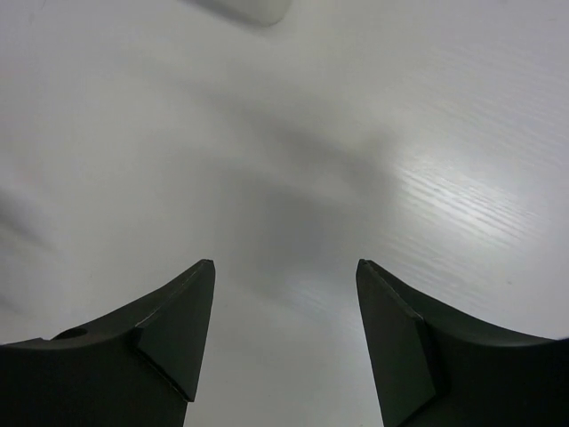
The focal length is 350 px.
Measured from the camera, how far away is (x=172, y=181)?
27.6 centimetres

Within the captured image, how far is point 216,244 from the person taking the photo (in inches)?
10.90

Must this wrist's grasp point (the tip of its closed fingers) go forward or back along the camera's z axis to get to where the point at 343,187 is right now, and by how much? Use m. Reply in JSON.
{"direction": "forward", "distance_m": 0.099}

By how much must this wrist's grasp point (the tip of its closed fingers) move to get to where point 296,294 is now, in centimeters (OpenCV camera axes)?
(0.7, 3.8, 12.1)

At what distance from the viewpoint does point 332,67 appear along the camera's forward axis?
0.775ft

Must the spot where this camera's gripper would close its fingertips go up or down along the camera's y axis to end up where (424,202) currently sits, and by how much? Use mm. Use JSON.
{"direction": "up", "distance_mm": 32}

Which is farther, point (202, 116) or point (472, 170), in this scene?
point (202, 116)

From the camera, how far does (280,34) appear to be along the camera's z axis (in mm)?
240

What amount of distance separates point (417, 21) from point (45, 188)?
32.2cm

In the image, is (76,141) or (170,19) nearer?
(170,19)

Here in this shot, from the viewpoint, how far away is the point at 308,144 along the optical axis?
249 mm

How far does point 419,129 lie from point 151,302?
20.1 centimetres

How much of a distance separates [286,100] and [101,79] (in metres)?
0.152

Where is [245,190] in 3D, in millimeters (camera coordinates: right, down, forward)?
(-34, -20, 264)

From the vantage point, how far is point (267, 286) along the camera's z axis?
0.274m

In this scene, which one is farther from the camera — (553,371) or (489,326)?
(489,326)

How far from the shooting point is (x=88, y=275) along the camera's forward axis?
0.309m

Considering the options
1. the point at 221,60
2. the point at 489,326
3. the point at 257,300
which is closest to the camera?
the point at 489,326

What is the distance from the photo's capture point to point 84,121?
11.17 inches

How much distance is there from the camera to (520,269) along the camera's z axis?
23.2cm

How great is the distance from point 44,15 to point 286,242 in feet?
0.866

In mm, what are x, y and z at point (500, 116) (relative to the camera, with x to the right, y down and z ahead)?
(133, -65, 220)

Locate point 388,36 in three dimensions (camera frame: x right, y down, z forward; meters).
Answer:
(0.064, -0.118, 0.226)

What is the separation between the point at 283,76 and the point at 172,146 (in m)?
0.100

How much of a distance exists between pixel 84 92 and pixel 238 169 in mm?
144

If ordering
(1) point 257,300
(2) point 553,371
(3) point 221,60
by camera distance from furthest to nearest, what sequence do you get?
(1) point 257,300 → (3) point 221,60 → (2) point 553,371

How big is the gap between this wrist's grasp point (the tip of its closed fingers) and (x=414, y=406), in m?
0.077
